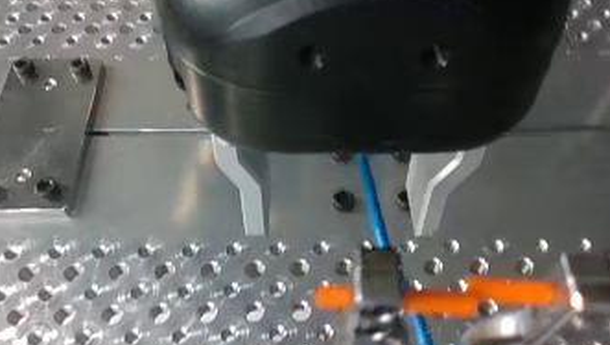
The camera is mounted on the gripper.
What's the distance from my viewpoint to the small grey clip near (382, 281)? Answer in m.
About 0.067 metres
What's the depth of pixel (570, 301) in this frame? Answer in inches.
About 2.7 inches
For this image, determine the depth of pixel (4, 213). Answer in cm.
About 26.1 centimetres
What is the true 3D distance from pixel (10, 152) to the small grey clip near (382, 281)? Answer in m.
About 0.265 metres
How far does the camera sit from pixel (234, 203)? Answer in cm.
About 26.8 centimetres
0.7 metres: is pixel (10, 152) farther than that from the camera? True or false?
False
